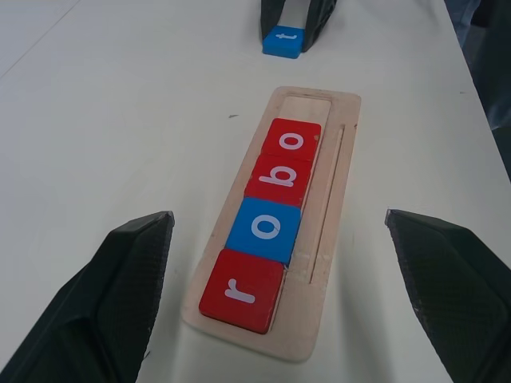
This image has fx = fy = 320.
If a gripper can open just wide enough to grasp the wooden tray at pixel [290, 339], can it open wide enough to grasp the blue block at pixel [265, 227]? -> Yes.
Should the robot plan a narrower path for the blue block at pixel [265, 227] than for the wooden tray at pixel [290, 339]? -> Yes.
